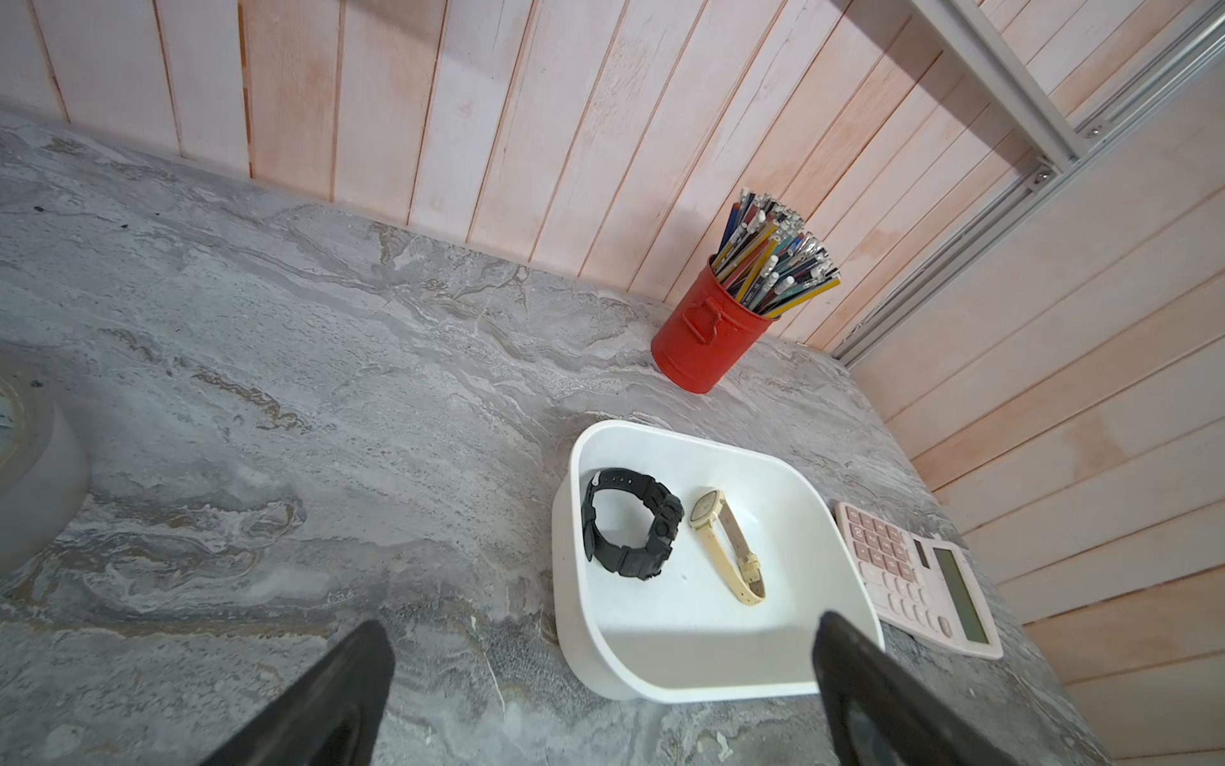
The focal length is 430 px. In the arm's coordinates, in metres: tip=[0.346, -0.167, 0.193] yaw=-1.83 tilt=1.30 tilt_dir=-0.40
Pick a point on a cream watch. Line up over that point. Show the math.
Cream watch: at (742, 576)
Where the gripper would land: (439, 758)
Gap right in the image ≈ 0.212 m
Gap up in the image ≈ 0.121 m
Image right, in the arm's axes = (cos(yaw), sin(yaw)) = (cos(-1.83), sin(-1.83)) = (-0.256, -0.967)
Image up, in the arm's axes = (-sin(yaw), cos(yaw)) = (0.967, -0.256)
Move = gap right × image right + gap up × image up = 0.212 × (-0.256, -0.967) + 0.121 × (0.967, -0.256) = (0.063, -0.236) m
New position = tip + move = (0.346, -0.167) + (0.063, -0.236) = (0.409, -0.403) m
Length of the move = √(0.063² + (-0.236)²) = 0.244 m
Lined up to begin with (within 0.02 m)? 0.244 ≥ 0.02, so no
